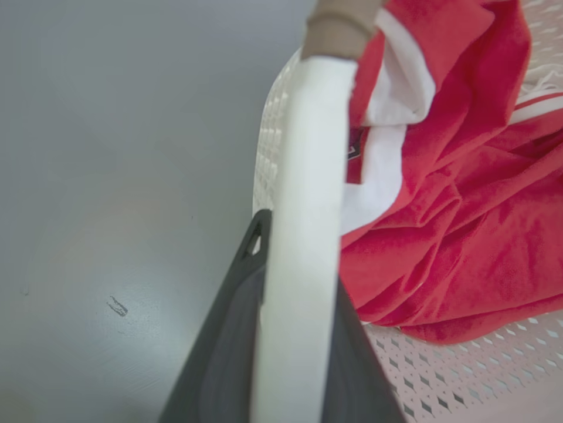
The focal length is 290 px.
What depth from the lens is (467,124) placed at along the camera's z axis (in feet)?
0.465

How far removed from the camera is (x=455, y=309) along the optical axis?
210 millimetres

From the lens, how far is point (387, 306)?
0.185 m

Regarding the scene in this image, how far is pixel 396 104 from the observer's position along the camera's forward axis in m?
0.104
